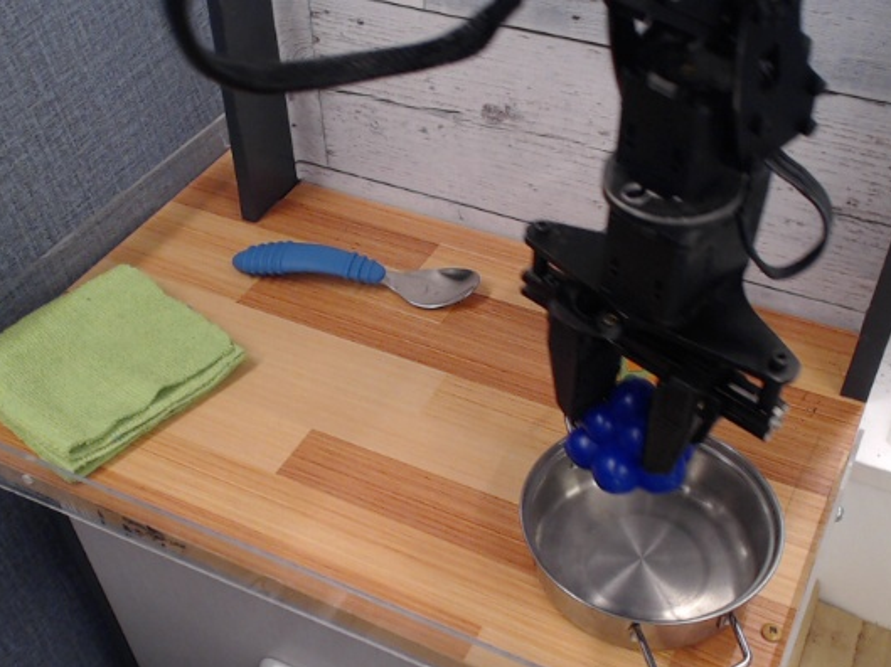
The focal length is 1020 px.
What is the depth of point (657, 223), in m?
0.282
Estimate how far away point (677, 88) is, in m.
0.260
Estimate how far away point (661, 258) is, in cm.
29.8
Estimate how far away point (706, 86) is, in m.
0.260
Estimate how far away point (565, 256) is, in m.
0.338
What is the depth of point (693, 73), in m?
0.265
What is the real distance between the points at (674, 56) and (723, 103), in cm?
2.1
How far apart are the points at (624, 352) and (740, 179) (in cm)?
7.6
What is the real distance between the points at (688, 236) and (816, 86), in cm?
5.1
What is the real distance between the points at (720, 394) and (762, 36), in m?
0.119
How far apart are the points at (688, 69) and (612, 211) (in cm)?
4.9
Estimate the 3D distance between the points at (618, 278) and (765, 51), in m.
0.088
